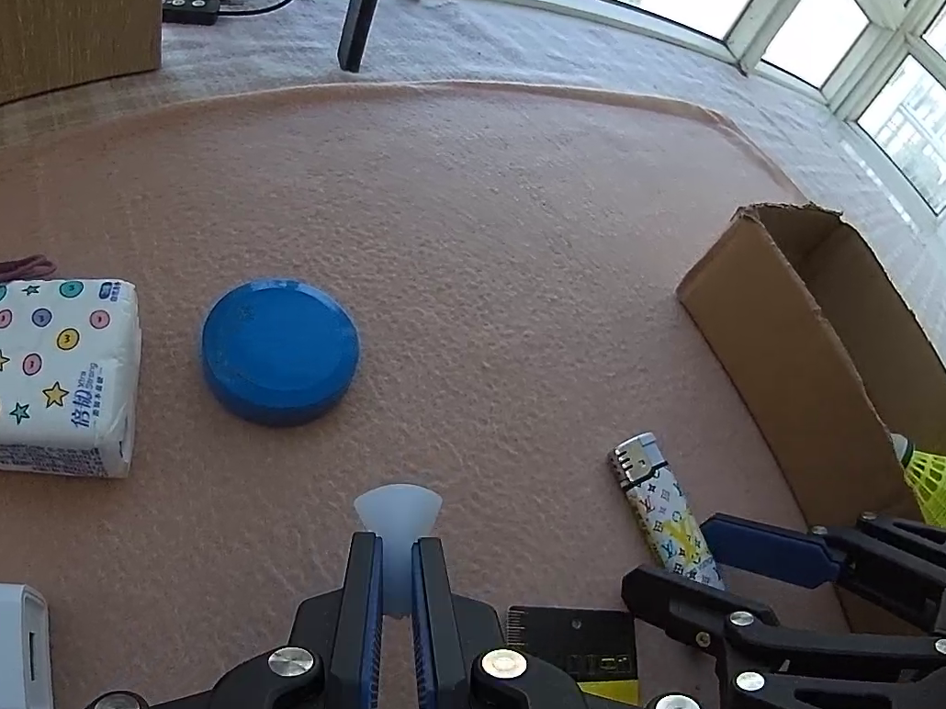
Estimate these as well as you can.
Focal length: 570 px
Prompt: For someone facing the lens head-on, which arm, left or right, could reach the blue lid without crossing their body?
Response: right

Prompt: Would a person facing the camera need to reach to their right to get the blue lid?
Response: yes

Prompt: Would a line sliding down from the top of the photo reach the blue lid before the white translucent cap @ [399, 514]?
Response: yes

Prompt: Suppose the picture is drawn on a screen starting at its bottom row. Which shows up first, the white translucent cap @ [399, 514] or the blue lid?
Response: the white translucent cap

